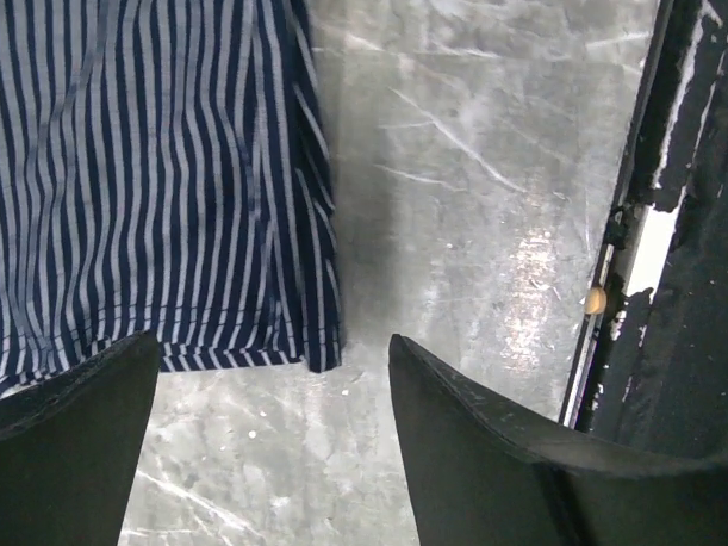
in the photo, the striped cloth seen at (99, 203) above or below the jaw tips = above
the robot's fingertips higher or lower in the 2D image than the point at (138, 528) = higher
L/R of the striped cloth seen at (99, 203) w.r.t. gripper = left
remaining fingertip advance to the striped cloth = 6.9 centimetres
